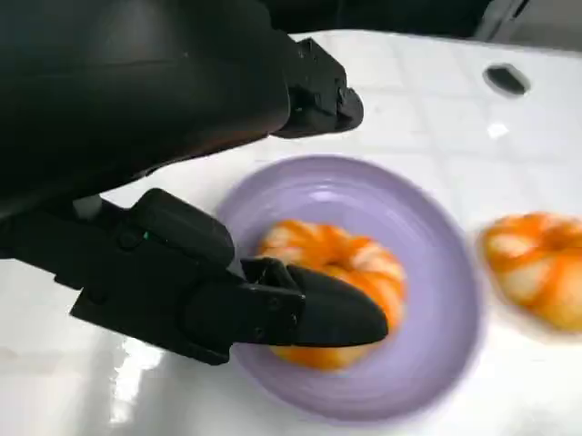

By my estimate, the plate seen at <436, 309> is 26.1 centimeters from the camera.
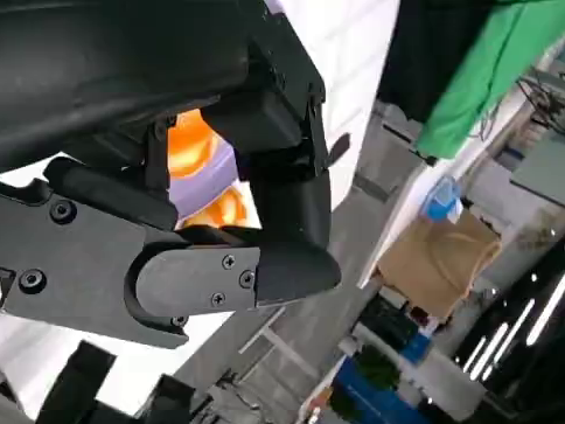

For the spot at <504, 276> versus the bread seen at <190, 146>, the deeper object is the spot at <504, 276>.
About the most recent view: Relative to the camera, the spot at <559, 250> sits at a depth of 516.3 centimeters.
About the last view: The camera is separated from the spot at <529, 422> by 441.2 centimeters.
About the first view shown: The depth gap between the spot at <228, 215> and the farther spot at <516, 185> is 8.9 centimeters.
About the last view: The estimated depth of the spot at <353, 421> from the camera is 532.6 centimeters.
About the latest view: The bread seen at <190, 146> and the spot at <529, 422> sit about 513.2 centimeters from each other.
